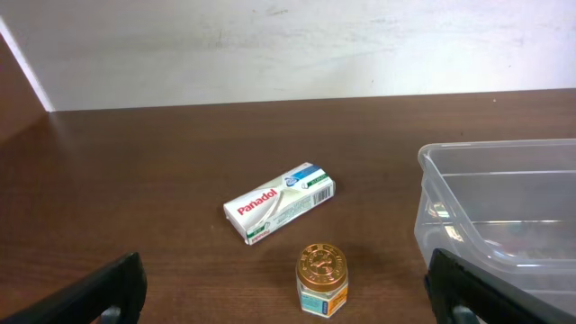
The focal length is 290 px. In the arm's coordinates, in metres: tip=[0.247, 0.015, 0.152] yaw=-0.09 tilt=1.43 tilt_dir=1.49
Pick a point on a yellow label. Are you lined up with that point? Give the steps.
Yellow label: pixel (338, 300)
Where the gripper would land if lowered vertically: below the picture
Offset right in the picture ≈ 0.033 m
Offset up in the picture ≈ 0.070 m
Picture right, in the arm's axes = (cos(yaw), sin(yaw)) = (cos(-0.09), sin(-0.09)) = (0.996, -0.090)
Picture up, in the arm's axes = (-sin(yaw), cos(yaw)) = (0.090, 0.996)
Move = offset right · picture right + offset up · picture up = 0.033 · (0.996, -0.090) + 0.070 · (0.090, 0.996) = (0.039, 0.067) m
Goal = tip + move = (0.247, 0.015) + (0.039, 0.067) = (0.286, 0.082) m
Distance to move = √(0.039² + 0.067²) = 0.078 m
Lined up (within 0.02 m)? 0.078 ≥ 0.02, so no
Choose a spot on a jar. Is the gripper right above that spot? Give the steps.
Jar: pixel (320, 265)
Where the gripper would land if lowered vertically: below the picture
Offset right in the picture ≈ 0.019 m
Offset up in the picture ≈ 0.081 m
Picture right, in the arm's axes = (cos(yaw), sin(yaw)) = (cos(-0.09), sin(-0.09)) = (0.996, -0.090)
Picture up, in the arm's axes = (-sin(yaw), cos(yaw)) = (0.090, 0.996)
Move = offset right · picture right + offset up · picture up = 0.019 · (0.996, -0.090) + 0.081 · (0.090, 0.996) = (0.026, 0.079) m
Goal = tip + move = (0.247, 0.015) + (0.026, 0.079) = (0.273, 0.094) m
Distance to move = √(0.026² + 0.079²) = 0.083 m
Lined up (within 0.02 m)? 0.083 ≥ 0.02, so no
